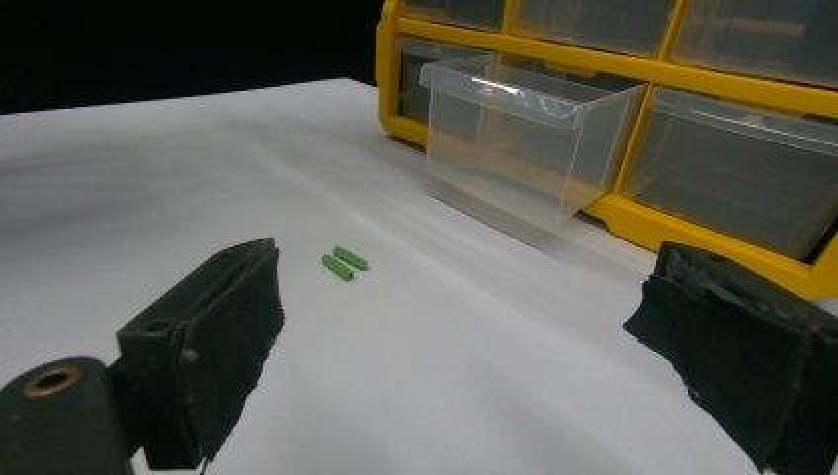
The drawer is roughly 13.0 centimeters across.
Measured in 3D, the distance from the organizer at x=692, y=68 to the drawer at x=514, y=127 is 11.6 centimeters.
The drawer lies at roughly 26.4 centimeters from the camera.
